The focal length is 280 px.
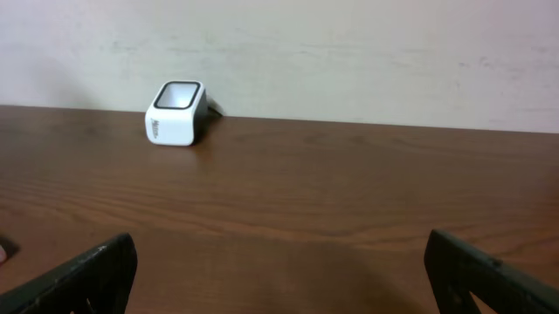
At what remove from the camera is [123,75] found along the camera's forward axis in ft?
1.988

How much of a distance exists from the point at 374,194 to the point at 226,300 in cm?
23.1

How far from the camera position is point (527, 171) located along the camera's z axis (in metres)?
0.423

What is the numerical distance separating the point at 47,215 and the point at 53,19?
0.444 meters

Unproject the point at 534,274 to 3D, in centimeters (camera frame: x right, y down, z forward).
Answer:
(24.7, 11.4, 27.1)

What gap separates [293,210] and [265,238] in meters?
0.056

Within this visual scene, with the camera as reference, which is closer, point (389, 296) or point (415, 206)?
point (389, 296)

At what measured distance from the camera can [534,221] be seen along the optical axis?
331 mm

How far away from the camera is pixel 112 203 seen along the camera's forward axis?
1.210 ft

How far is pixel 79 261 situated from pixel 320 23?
52.1cm

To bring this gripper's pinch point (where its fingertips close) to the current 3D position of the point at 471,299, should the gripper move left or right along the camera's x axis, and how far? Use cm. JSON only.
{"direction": "right", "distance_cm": 5.7}

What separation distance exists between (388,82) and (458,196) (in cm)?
25.5

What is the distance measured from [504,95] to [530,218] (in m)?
0.287

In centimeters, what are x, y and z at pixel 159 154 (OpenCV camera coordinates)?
(-19.7, -0.2, 47.4)

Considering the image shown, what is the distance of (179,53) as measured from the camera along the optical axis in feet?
1.855

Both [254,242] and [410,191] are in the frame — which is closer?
[254,242]

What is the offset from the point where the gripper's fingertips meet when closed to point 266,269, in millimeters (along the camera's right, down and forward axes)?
(-10, 78, 186)

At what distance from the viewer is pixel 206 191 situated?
0.389 m

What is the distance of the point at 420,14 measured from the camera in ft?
1.563

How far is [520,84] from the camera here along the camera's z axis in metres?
0.507

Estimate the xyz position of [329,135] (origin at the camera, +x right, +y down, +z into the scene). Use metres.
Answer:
(0.098, -0.038, 0.529)

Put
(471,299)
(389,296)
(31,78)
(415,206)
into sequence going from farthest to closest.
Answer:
(31,78), (415,206), (389,296), (471,299)

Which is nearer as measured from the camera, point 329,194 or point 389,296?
point 389,296

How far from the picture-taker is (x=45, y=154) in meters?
0.478

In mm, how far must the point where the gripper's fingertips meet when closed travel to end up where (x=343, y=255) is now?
221

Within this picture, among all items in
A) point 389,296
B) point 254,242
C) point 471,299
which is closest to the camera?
point 471,299

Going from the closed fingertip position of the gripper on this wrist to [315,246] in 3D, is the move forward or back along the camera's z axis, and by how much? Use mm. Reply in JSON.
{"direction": "forward", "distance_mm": 210}
